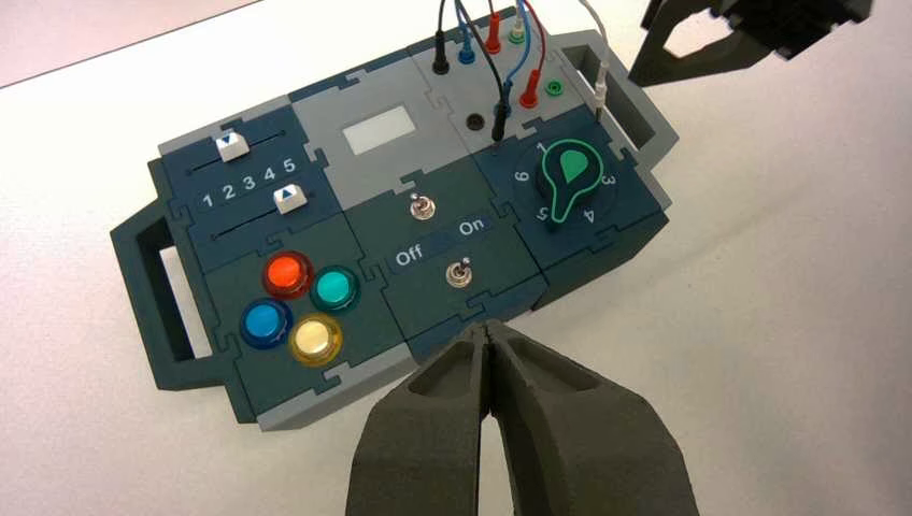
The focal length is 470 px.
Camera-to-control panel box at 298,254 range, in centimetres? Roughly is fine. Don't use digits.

thirty centimetres

